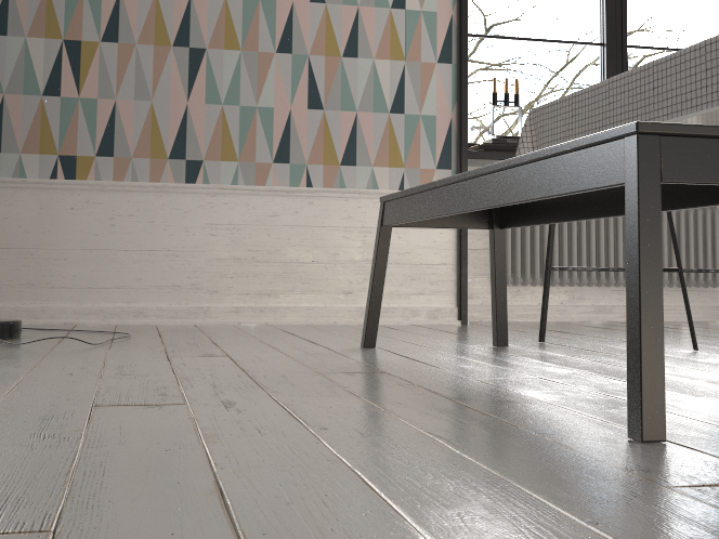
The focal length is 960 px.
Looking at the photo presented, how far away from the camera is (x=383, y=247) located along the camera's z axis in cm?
288

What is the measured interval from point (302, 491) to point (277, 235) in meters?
3.19

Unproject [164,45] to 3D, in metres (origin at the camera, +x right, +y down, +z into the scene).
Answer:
(-0.84, -0.96, 4.06)

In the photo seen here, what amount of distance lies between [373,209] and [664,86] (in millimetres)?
2018

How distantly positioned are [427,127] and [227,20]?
102 cm

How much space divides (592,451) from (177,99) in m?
3.16

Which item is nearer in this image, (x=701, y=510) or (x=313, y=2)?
(x=701, y=510)

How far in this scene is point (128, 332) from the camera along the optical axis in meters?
3.52

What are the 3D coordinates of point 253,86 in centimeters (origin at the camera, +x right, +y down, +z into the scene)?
(-46, -81, 416)

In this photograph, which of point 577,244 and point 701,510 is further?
point 577,244

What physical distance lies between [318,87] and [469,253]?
1.13 meters

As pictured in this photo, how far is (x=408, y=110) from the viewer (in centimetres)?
431

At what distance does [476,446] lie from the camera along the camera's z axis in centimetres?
130

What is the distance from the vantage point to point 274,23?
417cm

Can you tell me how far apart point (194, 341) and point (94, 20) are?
1698 millimetres

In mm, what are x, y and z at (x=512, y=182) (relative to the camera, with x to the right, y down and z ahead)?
(302, -172, 1884)

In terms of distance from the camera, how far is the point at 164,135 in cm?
407

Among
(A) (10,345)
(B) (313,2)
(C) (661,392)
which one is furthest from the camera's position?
(B) (313,2)

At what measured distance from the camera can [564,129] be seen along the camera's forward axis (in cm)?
295

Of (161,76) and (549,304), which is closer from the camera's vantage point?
(161,76)

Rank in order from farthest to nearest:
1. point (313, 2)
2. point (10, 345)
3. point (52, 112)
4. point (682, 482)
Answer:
point (313, 2) > point (52, 112) > point (10, 345) > point (682, 482)

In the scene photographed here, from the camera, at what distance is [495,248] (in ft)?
9.72

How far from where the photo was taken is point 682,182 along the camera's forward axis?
1.42 metres
